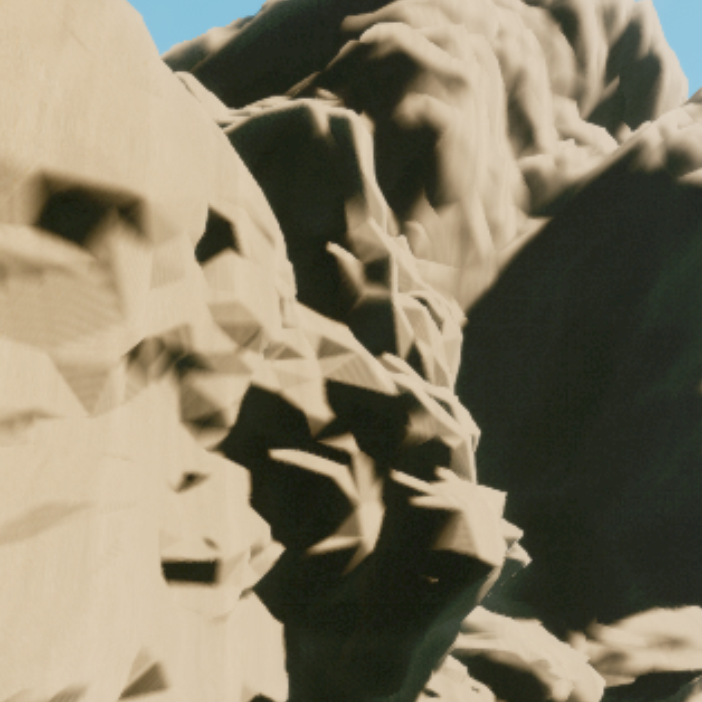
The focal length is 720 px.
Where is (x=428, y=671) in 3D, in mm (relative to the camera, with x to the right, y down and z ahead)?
(1905, 7846, 16534)

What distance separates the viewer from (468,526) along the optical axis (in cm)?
1259

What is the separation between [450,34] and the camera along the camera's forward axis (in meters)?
23.9

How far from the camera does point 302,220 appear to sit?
1562 cm

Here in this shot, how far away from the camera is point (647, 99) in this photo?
34.0 meters

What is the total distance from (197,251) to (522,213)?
57.4ft

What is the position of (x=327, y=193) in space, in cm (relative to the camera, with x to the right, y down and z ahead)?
(-45, -318, 1545)

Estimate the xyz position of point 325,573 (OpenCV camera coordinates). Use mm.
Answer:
(-433, 3941, 12189)

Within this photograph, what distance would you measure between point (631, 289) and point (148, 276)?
23061 mm

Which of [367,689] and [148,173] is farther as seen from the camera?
[367,689]

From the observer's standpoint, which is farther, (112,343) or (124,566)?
(112,343)

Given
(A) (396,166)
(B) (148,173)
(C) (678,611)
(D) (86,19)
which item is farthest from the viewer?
(C) (678,611)

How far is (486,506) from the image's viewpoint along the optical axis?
1340 centimetres

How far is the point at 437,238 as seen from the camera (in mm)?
22493

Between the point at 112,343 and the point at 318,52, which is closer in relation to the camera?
the point at 112,343

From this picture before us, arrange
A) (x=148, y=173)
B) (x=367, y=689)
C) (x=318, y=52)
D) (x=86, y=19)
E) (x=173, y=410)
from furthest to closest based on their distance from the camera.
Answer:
(x=318, y=52) > (x=367, y=689) > (x=173, y=410) > (x=86, y=19) > (x=148, y=173)

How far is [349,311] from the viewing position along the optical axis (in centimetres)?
1621

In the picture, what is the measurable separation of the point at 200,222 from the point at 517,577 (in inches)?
857

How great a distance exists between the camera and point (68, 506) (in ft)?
22.4

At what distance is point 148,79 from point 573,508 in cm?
2509

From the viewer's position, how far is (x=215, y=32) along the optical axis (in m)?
27.1

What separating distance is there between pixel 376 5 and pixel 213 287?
18392mm

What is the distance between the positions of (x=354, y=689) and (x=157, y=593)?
7.07m
